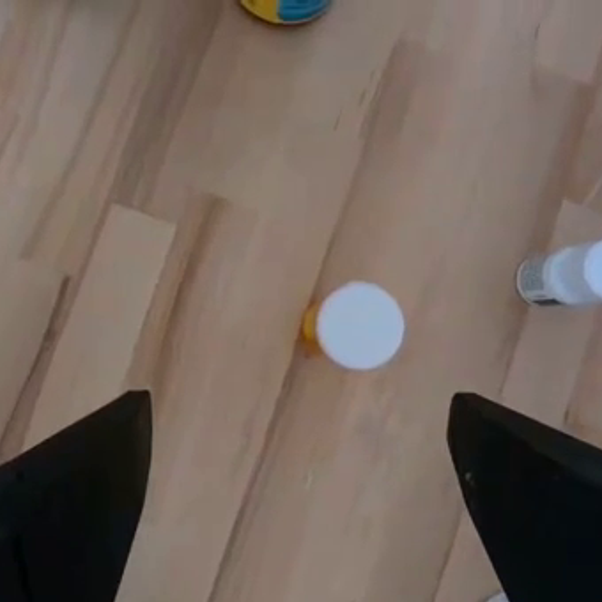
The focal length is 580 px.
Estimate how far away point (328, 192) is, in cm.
36.3
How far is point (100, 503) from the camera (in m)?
0.08
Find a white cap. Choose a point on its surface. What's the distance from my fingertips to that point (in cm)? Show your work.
Where the fingertips would meet: pixel (311, 424), depth ~ 11.0 cm
White cap: pixel (358, 328), depth ~ 29.3 cm
Ahead = object depth - fingertip depth = 29.3 - 11.0 = 18.3 cm
Right of the fingertips ~ 4.1 cm
Down from the fingertips ~ -1.7 cm
Straight-line distance = sqrt(ahead**2 + right**2 + down**2) = sqrt(18.3**2 + 4.1**2 + (-1.7)**2) = 18.8 cm
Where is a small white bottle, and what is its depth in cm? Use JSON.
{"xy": [583, 275], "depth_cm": 31.2}
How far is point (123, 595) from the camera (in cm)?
34.5
